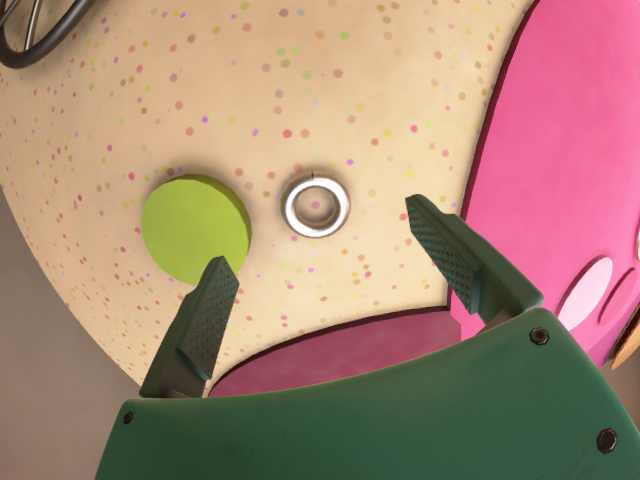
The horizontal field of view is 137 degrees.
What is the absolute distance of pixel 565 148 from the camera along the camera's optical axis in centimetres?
21.1

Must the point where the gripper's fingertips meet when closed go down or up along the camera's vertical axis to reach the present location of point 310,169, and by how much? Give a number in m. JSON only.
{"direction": "up", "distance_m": 0.068}

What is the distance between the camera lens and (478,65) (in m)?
0.20

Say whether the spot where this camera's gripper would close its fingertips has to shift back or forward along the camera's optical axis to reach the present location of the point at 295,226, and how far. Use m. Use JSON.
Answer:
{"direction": "forward", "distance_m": 0.105}

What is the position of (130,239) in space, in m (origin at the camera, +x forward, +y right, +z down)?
(0.264, -0.226, -0.001)

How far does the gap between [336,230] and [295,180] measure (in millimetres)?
62

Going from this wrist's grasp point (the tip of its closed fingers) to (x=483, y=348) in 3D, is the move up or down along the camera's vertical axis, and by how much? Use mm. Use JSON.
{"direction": "down", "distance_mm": 17}

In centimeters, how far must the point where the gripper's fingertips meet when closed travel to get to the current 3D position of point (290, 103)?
14.1

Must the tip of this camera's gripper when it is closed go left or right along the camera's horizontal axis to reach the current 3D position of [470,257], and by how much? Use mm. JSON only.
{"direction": "right", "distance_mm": 52}

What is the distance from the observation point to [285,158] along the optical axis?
0.775 ft

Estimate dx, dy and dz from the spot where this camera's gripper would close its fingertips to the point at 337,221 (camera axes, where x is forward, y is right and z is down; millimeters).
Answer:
(105, 18, -20)

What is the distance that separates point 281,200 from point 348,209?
6.3cm

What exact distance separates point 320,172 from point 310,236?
2.45 inches

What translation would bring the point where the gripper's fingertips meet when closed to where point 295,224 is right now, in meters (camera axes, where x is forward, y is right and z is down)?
(0.104, -0.021, -0.017)

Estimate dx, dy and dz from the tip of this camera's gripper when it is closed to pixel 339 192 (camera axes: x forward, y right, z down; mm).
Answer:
(92, 19, -45)

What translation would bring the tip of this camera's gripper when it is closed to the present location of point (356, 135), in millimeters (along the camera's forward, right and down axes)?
(83, 35, -97)

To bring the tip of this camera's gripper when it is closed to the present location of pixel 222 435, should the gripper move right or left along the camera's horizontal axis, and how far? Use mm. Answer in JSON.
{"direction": "left", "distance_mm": 17}

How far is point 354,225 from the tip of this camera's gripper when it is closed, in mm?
131

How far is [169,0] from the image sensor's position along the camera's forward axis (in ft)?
0.50

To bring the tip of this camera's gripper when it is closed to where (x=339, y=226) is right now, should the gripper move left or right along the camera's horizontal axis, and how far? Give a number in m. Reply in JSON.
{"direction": "right", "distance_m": 0.020}
